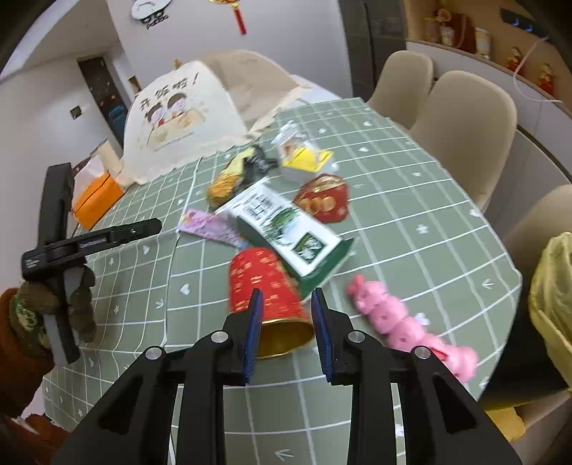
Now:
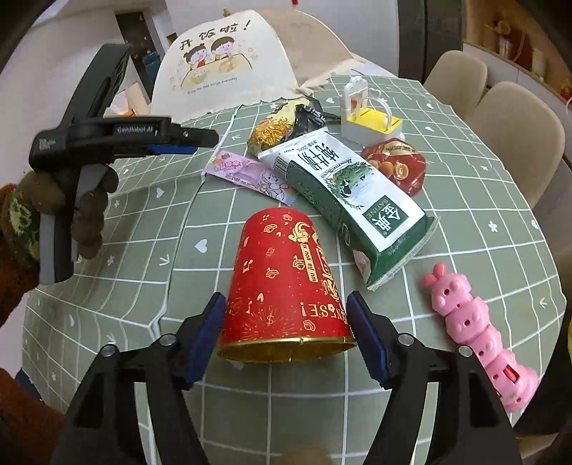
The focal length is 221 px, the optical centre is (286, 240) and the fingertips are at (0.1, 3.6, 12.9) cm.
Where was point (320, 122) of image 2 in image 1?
[263, 170]
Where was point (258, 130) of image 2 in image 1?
[212, 187]
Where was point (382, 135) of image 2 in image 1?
[312, 173]
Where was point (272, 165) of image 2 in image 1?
[227, 218]
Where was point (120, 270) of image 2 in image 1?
[126, 316]
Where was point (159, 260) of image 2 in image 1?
[155, 304]
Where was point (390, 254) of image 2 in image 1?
[313, 277]
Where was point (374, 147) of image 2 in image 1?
[306, 185]
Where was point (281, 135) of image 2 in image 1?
[231, 186]
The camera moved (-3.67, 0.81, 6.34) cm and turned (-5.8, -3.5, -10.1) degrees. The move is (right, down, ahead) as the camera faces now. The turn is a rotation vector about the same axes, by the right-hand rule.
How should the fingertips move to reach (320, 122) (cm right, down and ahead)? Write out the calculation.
Same point in image 1: (263, 170)
Lens distortion: too large to triangulate
Estimated depth ≈ 25.9 cm
Right of the camera ≈ 4.5 cm
Down from the camera ≈ -15.5 cm
Offset = (right, down, depth) − fingertips = (4.5, -15.5, 25.9) − (0.1, 3.6, 12.9) = (4.4, -19.1, 13.0) cm
Between the fingers? no
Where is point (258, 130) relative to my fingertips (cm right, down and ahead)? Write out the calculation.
Same point in image 1: (212, 187)
Lens distortion: too large to triangulate
Estimated depth ≈ 23.7 cm
Right of the camera ≈ -3.3 cm
Down from the camera ≈ -13.0 cm
Offset = (right, down, depth) − fingertips = (-3.3, -13.0, 23.7) − (0.1, 3.6, 12.9) = (-3.4, -16.6, 10.8) cm
Between the fingers? no
